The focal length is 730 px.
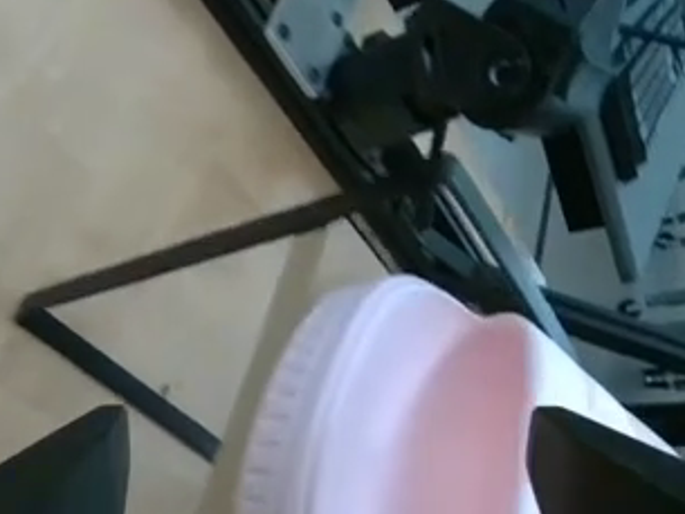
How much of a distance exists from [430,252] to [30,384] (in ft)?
0.962

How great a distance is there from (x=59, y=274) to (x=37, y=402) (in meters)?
0.055

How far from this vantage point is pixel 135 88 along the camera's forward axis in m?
0.356

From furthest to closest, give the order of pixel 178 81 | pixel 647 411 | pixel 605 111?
pixel 605 111 > pixel 647 411 > pixel 178 81

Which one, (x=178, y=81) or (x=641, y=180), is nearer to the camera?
(x=178, y=81)

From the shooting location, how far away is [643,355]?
52.2cm

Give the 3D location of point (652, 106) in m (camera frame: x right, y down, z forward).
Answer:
(0.335, -0.162, 0.840)

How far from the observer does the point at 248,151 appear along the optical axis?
0.412m

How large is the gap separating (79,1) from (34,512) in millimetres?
321

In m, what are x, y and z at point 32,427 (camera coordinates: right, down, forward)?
(-0.122, 0.067, 0.271)

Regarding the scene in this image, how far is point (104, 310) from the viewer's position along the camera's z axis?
1.017 feet

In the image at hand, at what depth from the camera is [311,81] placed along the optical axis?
43.4cm

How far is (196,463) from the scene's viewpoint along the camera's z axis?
335mm

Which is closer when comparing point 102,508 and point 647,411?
point 102,508

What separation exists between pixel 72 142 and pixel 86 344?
0.091 metres

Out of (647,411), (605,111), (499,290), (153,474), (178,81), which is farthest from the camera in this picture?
(605,111)

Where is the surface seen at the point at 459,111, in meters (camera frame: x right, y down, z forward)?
(0.063, -0.079, 0.413)

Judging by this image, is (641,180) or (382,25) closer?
(382,25)

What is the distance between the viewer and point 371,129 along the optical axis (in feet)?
1.459

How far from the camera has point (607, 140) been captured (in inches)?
30.12

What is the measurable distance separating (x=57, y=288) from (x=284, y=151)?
0.606 feet

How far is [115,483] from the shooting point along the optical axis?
0.092m

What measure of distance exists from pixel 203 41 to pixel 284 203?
99 millimetres
